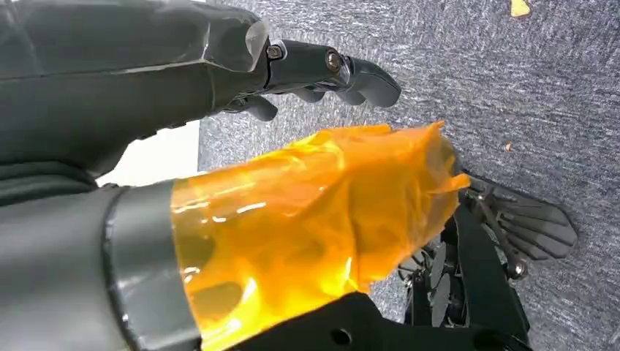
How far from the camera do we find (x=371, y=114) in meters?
0.650

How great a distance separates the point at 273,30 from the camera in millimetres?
822

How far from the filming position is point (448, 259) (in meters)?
0.335

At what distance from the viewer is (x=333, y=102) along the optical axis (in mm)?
714

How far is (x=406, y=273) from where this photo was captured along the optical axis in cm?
64.6
